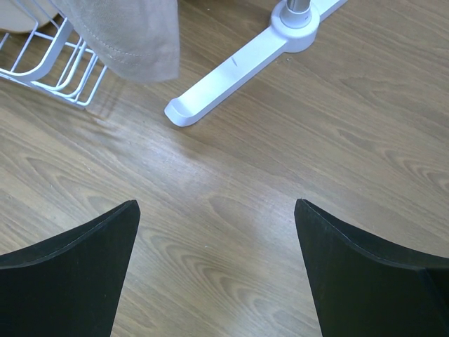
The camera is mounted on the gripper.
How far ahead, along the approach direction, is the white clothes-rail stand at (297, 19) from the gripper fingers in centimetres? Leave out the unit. 24.0
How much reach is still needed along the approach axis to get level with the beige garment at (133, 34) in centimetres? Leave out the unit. 8.4
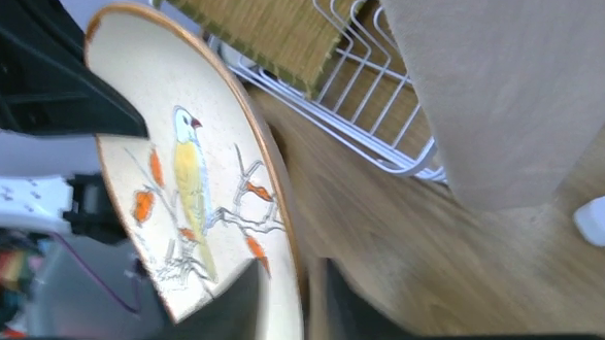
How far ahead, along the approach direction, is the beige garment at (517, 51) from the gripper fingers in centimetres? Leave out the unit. 5.0
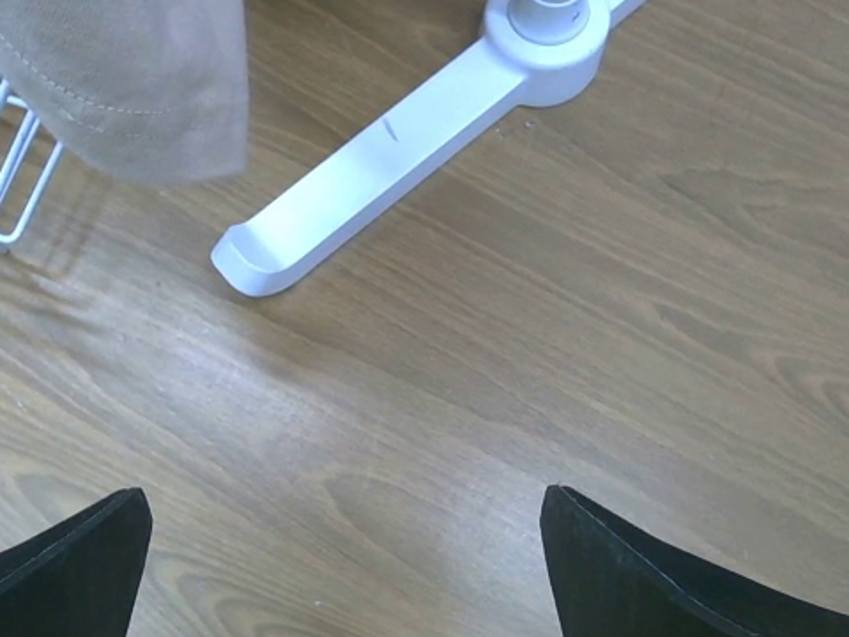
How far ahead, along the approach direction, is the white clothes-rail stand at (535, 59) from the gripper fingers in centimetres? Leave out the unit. 23.5
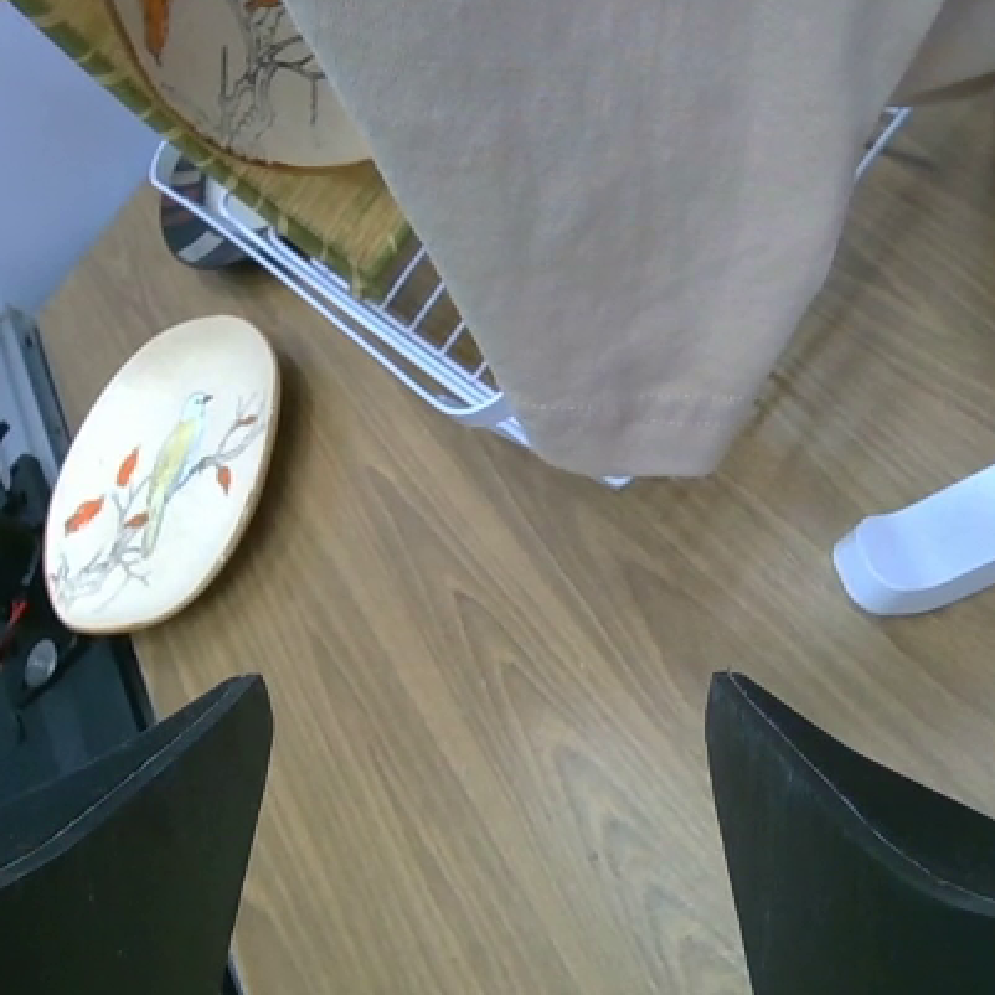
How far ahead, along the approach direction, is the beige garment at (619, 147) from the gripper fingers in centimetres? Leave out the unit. 10.5
